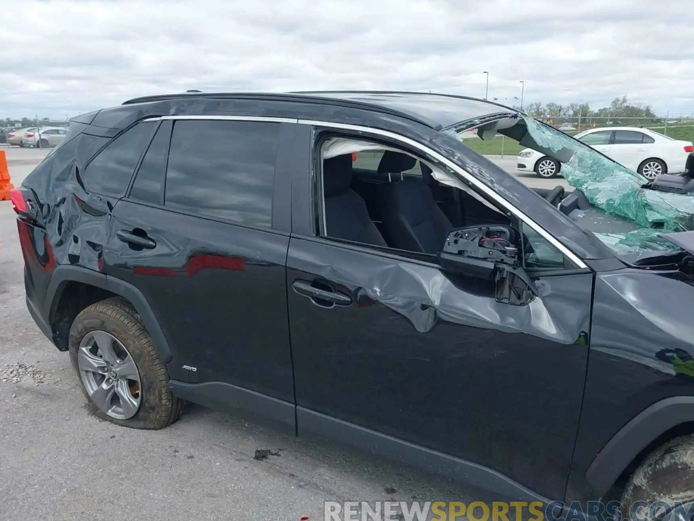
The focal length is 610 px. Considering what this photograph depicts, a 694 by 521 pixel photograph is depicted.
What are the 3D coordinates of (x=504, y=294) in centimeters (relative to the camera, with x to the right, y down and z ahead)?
(57, 12, 224)

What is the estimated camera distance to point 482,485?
2414mm

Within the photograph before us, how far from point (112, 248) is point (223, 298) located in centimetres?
78

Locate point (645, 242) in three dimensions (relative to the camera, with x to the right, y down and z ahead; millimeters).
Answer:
(1214, -73, 2520)

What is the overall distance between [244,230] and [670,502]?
1.96m

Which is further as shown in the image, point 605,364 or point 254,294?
point 254,294

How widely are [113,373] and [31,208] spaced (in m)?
1.13

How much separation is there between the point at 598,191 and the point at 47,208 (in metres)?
3.10

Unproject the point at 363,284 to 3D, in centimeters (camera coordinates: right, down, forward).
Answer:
(6, 10, 249)

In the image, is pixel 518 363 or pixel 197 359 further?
pixel 197 359

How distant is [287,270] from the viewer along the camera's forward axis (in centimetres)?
266

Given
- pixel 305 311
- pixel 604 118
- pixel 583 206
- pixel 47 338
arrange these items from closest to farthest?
1. pixel 305 311
2. pixel 583 206
3. pixel 47 338
4. pixel 604 118

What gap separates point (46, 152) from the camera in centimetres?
3061

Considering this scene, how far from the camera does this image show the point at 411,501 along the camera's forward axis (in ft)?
9.65

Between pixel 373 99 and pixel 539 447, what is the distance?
66.1 inches

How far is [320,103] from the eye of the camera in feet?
9.10

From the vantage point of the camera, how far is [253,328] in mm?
2816

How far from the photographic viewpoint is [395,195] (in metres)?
3.44

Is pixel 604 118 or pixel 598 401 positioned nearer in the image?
pixel 598 401

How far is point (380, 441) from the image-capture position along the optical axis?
261 centimetres

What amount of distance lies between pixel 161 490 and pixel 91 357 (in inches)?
37.8

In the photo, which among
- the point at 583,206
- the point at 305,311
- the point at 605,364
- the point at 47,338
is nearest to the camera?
the point at 605,364

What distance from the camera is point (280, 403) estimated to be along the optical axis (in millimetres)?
2867
